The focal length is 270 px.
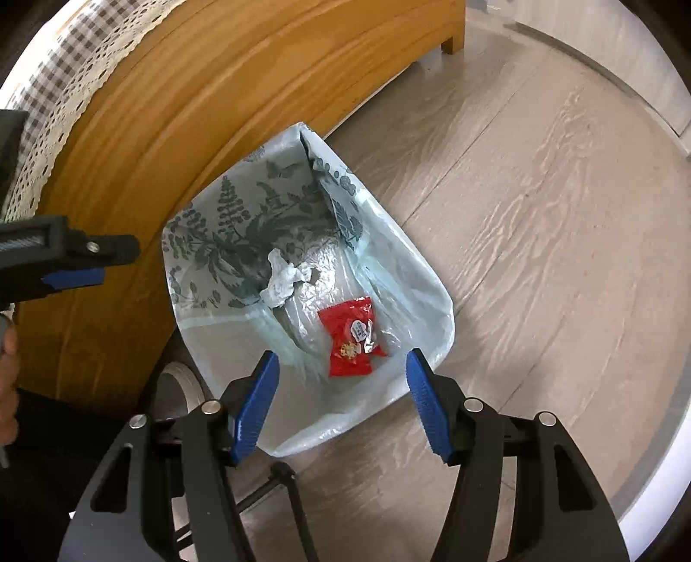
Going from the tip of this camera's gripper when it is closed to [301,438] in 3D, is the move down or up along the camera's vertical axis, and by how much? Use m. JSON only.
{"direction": "down", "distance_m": 0.076}

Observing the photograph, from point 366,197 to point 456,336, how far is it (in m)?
0.24

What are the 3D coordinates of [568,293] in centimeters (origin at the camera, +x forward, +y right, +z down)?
(29.2, 34.1, 0.9)

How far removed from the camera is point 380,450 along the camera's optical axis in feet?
1.08

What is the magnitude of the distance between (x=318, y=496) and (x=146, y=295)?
41.5 cm

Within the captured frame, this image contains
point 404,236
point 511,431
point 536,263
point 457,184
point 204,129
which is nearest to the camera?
point 511,431

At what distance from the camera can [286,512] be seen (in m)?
0.34

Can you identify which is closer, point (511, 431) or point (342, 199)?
point (511, 431)

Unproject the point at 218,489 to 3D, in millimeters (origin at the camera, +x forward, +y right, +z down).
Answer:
(44, -29, 48)

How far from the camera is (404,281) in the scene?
220mm

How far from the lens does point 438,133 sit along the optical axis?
389 millimetres

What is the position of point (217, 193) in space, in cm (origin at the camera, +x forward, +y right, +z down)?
(25.5, -13.7, -10.3)

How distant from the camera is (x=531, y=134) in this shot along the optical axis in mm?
340

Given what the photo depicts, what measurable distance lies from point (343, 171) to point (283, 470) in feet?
1.40

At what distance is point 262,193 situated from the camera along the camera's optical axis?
289mm

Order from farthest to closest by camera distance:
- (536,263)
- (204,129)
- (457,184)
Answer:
(457,184) → (536,263) → (204,129)

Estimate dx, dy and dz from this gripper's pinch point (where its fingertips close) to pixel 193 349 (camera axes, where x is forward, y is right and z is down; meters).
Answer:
(0.084, -0.140, 0.022)

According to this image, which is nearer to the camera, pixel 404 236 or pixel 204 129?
pixel 404 236

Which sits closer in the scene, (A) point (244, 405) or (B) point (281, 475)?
(A) point (244, 405)

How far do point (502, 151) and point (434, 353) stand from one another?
1.323 ft

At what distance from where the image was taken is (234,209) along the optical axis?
11.42 inches

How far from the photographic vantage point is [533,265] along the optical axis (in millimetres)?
315

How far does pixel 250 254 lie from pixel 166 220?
0.14 meters

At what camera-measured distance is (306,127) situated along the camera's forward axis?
22.5 cm

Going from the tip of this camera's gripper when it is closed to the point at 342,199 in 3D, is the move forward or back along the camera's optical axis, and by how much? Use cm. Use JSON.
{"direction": "forward", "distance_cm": 11.0}

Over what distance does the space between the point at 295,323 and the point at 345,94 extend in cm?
36.2

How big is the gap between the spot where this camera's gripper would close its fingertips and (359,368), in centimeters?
20.7
